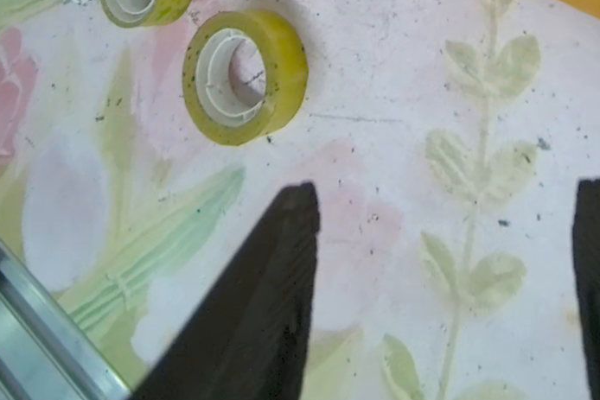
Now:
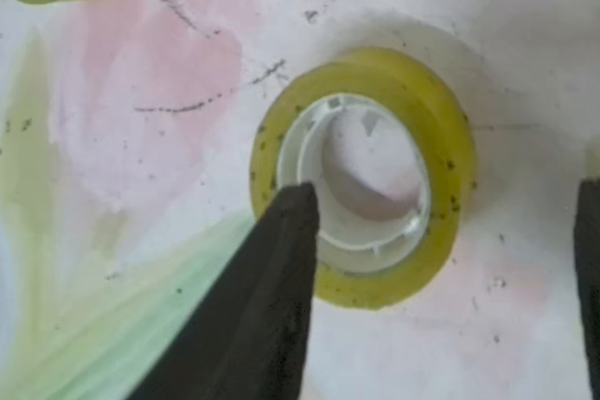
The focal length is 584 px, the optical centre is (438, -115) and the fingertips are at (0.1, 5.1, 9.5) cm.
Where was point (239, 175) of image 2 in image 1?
[233, 142]
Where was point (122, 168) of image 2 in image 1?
[170, 132]
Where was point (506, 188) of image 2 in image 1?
[382, 158]
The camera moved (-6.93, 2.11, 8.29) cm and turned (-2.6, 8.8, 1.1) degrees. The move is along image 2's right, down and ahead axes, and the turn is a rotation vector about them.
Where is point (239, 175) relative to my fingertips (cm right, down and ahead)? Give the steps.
Match in image 1: (233, 142)
Lens distortion: small
With the camera's turn undone = (233, 142) rotated by (2.6, -8.8, -1.1) degrees = (136, 132)
Disparity in x = 136 − 239 = -103 px
Pixels from centre = 136 − 438 = -302 px
Depth = (focal length × move right − pixels from centre × move ahead) ÷ disparity = (584 × (-6.93) − (-302) × 8.29) ÷ (-103) = (-4047.12 − (-2503.58)) ÷ (-103) = -1543.54 ÷ (-103) = 15.0 cm
Right of the camera ≈ -5.1 cm
Down from the camera ≈ 7.0 cm
Offset = (right, down, depth) − fingertips = (-5.1, 7.0, 15.0) − (0.1, 5.1, 9.5) = (-5.2, 1.9, 5.5) cm
Would the fingertips close on that exact spot? no
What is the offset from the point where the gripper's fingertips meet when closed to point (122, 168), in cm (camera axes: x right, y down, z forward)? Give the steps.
Match in image 1: (170, 132)
Lens distortion: small
With the camera's turn undone = (170, 132) rotated by (2.6, -8.8, -1.1) degrees = (64, 128)
Disparity in x = 64 − 122 = -58 px
Pixels from centre = 64 − 438 = -374 px
Depth = (focal length × move right − pixels from centre × move ahead) ÷ disparity = (584 × (-6.93) − (-374) × 8.29) ÷ (-58) = (-4047.12 − (-3100.46)) ÷ (-58) = -946.66 ÷ (-58) = 16.3 cm
Right of the camera ≈ -8.8 cm
Down from the camera ≈ 7.4 cm
Offset = (right, down, depth) − fingertips = (-8.8, 7.4, 16.3) − (0.1, 5.1, 9.5) = (-8.9, 2.3, 6.8) cm
Would the fingertips close on that exact spot? no
